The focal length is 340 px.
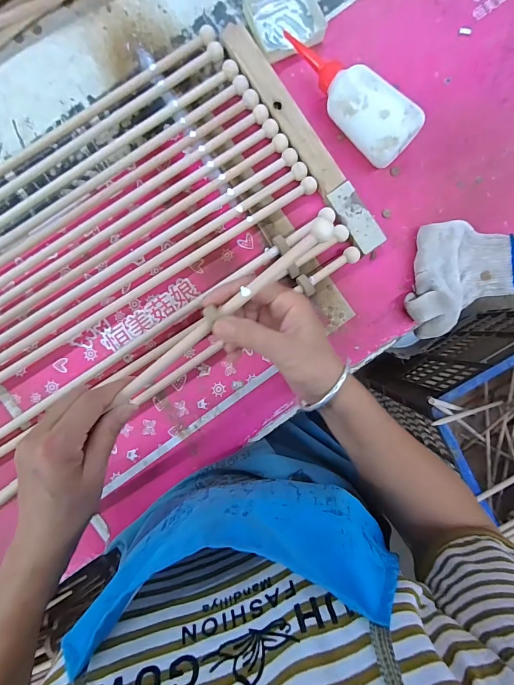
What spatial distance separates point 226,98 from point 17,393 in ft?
1.380

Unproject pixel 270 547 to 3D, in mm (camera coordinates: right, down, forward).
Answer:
(8, 124, 205)

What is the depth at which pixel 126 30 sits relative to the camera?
15.35 inches

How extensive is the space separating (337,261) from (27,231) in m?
0.362

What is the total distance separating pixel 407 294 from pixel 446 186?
0.141 metres

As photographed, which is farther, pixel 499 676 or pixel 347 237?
pixel 347 237

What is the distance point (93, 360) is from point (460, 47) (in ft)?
1.858

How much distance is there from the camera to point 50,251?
0.396 metres

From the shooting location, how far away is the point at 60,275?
0.398m

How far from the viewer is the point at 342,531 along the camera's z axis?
24.4 centimetres

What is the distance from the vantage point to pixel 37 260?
1.296 feet

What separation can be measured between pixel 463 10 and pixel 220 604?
64.5 cm

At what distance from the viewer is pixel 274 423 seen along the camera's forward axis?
40.7 cm

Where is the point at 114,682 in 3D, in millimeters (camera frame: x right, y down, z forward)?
(-80, 191, 190)

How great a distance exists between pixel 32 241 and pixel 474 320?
1099mm

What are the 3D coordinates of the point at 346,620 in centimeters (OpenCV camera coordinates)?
(5.2, 16.2, 19.7)

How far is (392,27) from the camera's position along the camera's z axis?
1.300 feet

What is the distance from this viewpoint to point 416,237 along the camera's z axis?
0.398 m

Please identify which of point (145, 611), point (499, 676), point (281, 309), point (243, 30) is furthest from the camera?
point (243, 30)

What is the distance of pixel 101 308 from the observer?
40.1 cm

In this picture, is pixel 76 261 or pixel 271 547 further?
pixel 76 261

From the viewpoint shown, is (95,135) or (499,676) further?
(95,135)

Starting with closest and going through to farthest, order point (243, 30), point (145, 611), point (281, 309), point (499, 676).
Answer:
point (499, 676), point (145, 611), point (281, 309), point (243, 30)
